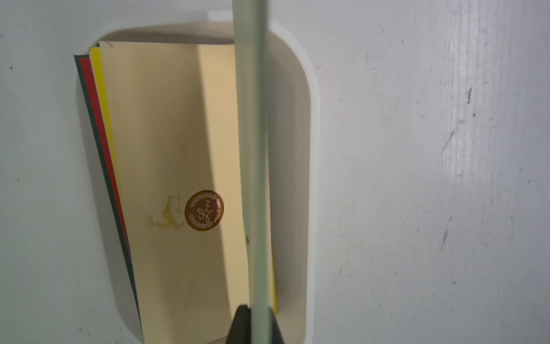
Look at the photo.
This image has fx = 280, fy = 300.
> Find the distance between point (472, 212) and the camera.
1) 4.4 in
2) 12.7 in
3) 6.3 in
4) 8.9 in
4)
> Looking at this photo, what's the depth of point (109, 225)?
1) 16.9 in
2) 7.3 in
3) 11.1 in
3)
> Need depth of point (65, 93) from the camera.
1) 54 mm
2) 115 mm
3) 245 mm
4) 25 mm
3)
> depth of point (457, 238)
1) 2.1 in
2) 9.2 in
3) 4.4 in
2)
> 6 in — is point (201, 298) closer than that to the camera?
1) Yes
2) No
2)
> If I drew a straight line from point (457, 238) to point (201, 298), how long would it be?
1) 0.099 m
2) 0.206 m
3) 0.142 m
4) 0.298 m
2)
